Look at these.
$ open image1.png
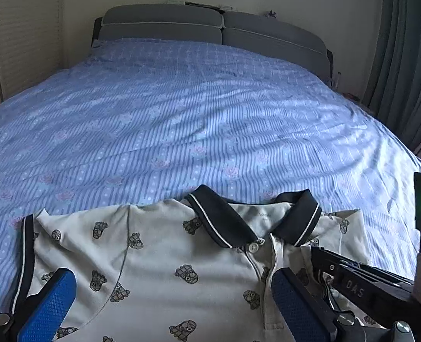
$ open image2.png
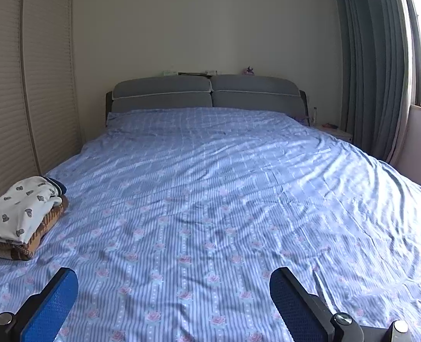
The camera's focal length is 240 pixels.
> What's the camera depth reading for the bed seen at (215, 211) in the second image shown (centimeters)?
57.2cm
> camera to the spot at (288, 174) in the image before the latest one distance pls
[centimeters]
35.7cm
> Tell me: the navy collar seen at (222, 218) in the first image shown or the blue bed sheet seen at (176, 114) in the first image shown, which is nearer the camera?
the navy collar
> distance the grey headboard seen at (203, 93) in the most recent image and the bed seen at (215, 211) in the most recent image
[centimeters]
164.8cm
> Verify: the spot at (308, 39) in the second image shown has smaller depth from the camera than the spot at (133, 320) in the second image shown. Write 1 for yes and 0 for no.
0
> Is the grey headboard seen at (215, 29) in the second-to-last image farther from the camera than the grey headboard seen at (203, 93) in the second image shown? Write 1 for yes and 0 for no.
0
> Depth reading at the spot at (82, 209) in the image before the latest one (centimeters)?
23.7cm
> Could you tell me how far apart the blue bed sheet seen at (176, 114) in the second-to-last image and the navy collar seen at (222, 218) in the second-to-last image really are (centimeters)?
29.5cm
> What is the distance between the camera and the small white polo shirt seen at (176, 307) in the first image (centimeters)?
17.7cm
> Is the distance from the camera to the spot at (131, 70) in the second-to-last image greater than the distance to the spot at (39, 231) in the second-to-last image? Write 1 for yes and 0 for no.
1
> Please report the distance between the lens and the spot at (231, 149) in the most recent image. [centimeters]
104.0cm
